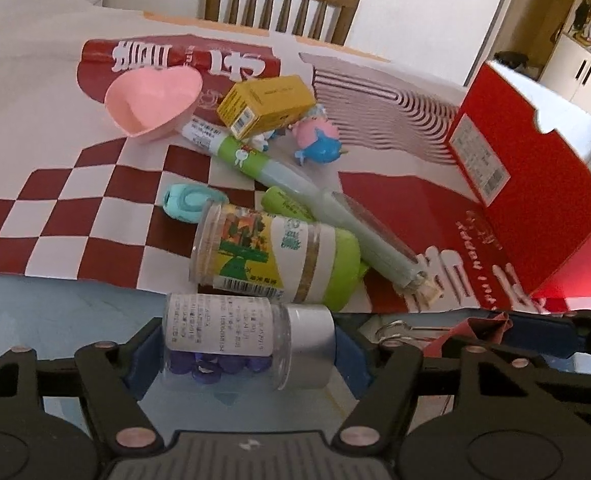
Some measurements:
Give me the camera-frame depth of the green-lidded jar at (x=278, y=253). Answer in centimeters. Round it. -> 18 centimeters
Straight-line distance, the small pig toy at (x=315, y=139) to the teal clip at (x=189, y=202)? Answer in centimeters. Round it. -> 12 centimeters
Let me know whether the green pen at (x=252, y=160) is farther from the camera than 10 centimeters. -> yep
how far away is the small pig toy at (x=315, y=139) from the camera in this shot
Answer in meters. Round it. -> 0.28 meters
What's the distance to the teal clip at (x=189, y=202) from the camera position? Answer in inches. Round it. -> 8 inches
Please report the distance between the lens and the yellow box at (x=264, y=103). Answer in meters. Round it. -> 0.25 meters
